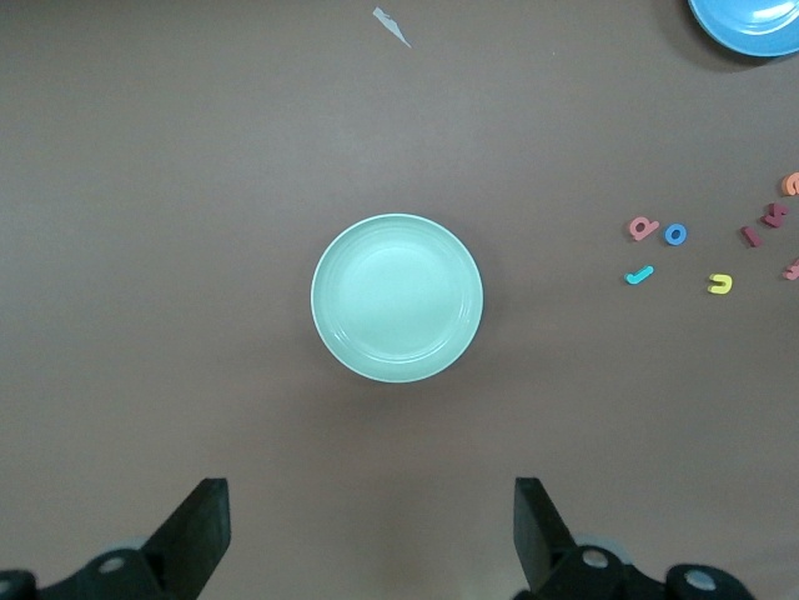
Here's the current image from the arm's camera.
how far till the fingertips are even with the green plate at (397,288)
417 millimeters
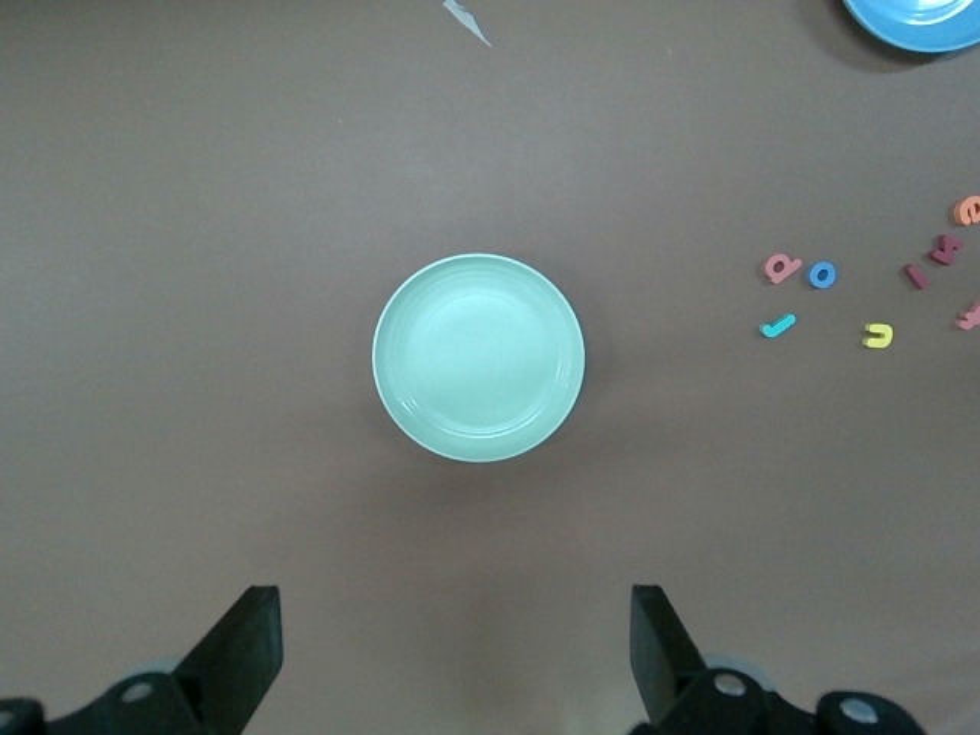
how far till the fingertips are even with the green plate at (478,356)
414 millimeters
